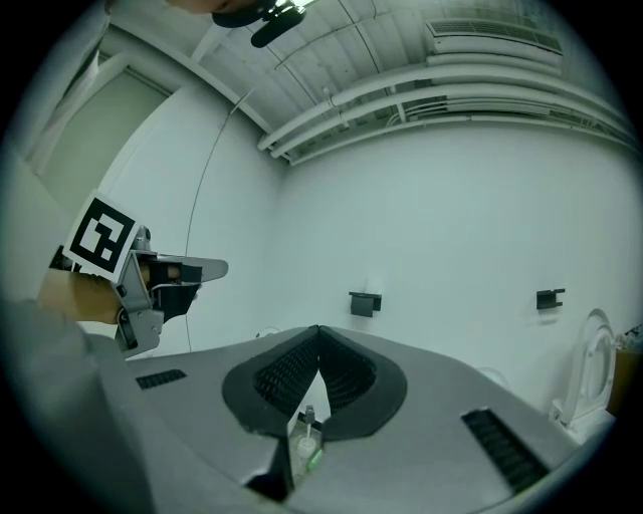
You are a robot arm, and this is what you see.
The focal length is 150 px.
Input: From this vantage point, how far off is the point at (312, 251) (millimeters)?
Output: Its depth is about 1285 mm.
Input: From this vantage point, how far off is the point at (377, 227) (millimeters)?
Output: Its depth is about 1056 mm.
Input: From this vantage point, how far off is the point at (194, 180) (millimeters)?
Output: Its depth is about 959 mm.
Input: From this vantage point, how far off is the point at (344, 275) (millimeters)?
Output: Its depth is about 1082 mm.
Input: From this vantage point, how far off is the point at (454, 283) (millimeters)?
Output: Its depth is about 697 mm.
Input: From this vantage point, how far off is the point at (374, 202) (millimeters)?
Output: Its depth is about 1126 mm.
